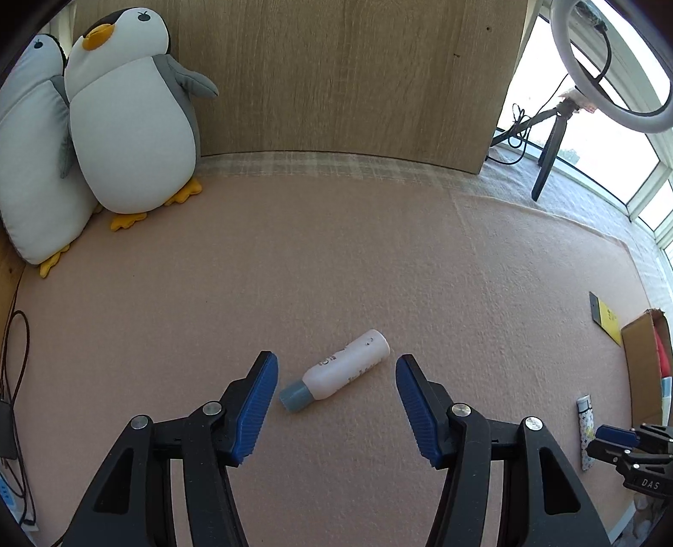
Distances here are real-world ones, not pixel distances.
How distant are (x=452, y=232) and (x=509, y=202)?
0.135 metres

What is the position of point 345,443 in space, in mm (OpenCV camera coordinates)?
(6, 106, 139)

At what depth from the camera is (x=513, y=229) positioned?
25.7 centimetres

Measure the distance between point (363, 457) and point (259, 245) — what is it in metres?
0.174

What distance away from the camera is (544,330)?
19.4 centimetres

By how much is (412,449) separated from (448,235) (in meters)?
0.188

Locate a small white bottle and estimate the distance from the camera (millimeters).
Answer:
[337,377], 148 millimeters

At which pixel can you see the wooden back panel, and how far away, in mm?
[335,75], 218 mm

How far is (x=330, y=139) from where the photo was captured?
27.8cm

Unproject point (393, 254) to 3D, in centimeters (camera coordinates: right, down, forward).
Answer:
(4.7, -1.6, 21.3)

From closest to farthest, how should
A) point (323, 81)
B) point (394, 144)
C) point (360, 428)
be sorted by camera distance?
point (360, 428), point (323, 81), point (394, 144)

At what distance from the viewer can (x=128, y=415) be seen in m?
0.124

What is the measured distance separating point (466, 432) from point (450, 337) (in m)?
0.131

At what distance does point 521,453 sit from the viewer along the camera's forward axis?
0.051 m

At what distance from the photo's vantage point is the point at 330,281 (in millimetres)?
194

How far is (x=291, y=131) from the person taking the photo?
266 millimetres

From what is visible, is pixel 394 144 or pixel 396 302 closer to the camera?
pixel 396 302

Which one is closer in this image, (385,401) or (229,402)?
(229,402)

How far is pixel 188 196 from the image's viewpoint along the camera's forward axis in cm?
22.3

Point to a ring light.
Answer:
[612, 62]
